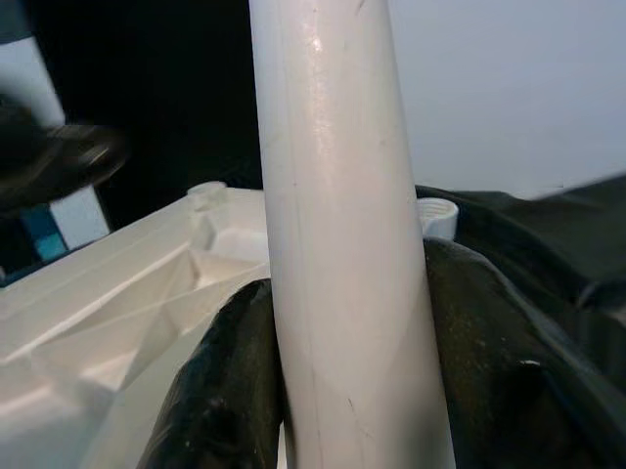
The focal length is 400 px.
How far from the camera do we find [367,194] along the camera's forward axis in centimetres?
7.4

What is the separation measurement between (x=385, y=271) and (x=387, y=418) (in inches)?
1.03

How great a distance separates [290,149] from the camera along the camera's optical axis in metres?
0.08

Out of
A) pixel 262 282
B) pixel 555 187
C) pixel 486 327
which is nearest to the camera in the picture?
pixel 486 327

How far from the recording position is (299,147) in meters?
0.08

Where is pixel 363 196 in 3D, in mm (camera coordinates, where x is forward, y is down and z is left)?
(74, -6, -9)

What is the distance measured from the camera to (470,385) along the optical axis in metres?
0.06

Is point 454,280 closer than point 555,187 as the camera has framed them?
Yes

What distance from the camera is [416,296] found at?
0.246 feet

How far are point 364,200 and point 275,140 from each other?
22 mm

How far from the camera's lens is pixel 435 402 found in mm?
74

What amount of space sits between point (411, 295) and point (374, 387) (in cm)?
1.8

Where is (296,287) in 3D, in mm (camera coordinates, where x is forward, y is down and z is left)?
(74, 11, 3)

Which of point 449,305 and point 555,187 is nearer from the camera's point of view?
point 449,305

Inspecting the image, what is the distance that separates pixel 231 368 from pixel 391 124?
0.05 meters

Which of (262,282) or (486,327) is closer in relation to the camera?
(486,327)

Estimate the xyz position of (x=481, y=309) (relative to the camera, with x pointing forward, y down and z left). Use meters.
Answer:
(0.064, 0.013, -0.027)

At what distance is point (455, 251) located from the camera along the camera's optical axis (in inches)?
3.16

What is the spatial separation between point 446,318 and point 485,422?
0.057ft

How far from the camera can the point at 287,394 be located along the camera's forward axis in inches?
2.94

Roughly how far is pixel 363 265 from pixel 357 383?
0.02m

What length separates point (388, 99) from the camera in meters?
0.08

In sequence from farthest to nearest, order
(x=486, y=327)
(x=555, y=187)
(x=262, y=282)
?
(x=555, y=187)
(x=262, y=282)
(x=486, y=327)
